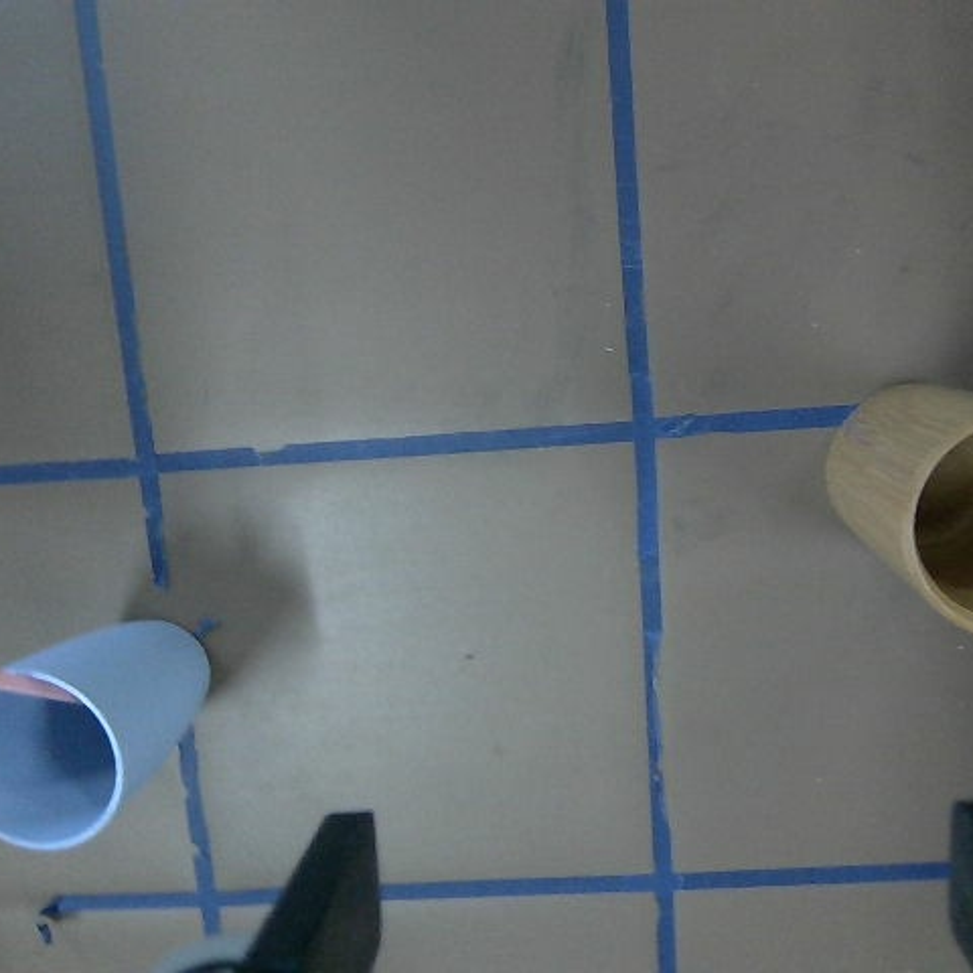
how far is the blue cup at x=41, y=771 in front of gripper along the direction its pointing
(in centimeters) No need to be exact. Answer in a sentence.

Along where the gripper points, the separation between its tips and the blue cup at x=41, y=771 is 26 centimeters.

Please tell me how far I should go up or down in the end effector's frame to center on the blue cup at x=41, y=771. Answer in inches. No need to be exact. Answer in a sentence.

The up/down offset of the blue cup at x=41, y=771 from the tool axis, in gripper coordinates, is 4 inches down.

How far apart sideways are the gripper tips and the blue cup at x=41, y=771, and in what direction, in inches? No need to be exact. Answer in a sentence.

The sideways correction needed to align the end effector with the blue cup at x=41, y=771 is 10 inches left.

